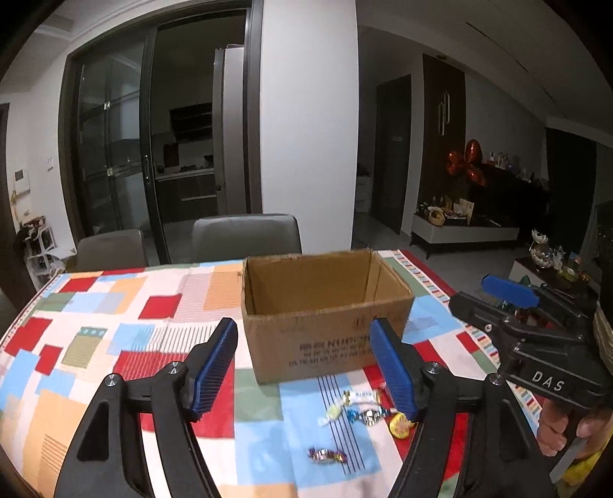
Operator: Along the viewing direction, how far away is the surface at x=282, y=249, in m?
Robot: 0.76 meters
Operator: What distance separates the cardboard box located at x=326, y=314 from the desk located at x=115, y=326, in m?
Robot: 0.50 meters
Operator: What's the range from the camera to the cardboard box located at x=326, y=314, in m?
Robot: 0.27 meters
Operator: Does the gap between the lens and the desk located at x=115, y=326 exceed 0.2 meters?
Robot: yes
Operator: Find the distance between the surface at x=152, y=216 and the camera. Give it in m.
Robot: 1.35 meters
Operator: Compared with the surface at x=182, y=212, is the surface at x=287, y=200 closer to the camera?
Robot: yes
